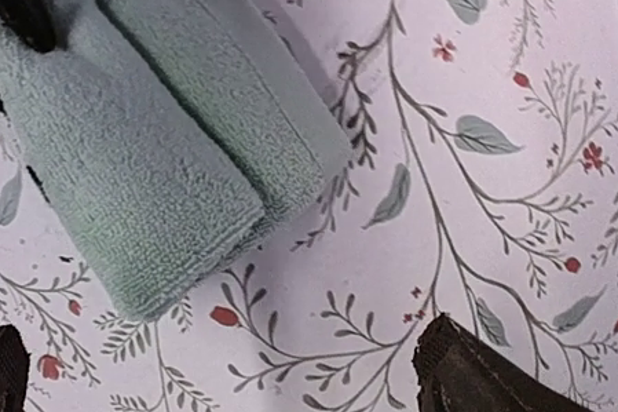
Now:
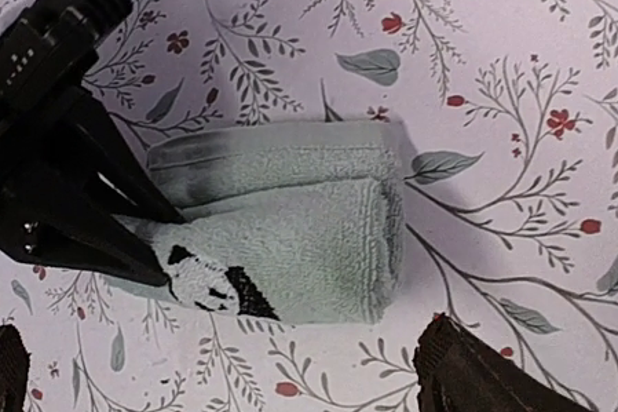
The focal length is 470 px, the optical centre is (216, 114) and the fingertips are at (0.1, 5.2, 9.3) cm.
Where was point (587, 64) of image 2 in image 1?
out of view
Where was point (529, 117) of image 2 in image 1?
[572, 136]
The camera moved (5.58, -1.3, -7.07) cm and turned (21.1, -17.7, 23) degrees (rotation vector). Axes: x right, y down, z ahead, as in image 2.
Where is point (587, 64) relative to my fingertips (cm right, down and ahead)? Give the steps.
In image 1: out of view, so can't triangulate
Depth by eye: about 16.9 cm
Right of the camera: about 17.0 cm
Down from the camera: about -2.3 cm
From the fingertips = (right, down, depth) - fingertips = (17.0, -2.3, 16.9) - (0.1, 5.2, 9.3) = (16.9, -7.5, 7.6) cm
Would the fingertips close on that exact spot? no
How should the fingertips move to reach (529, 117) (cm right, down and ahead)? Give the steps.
In image 1: (572, 136)
Lens distortion: too large to triangulate
Depth by eye: about 17.6 cm
Right of the camera: about 13.8 cm
Down from the camera: about 0.2 cm
From the fingertips = (right, down, depth) - fingertips = (13.8, 0.2, 17.6) - (0.1, 5.2, 9.3) = (13.7, -5.0, 8.3) cm
Would the fingertips close on that exact spot? no
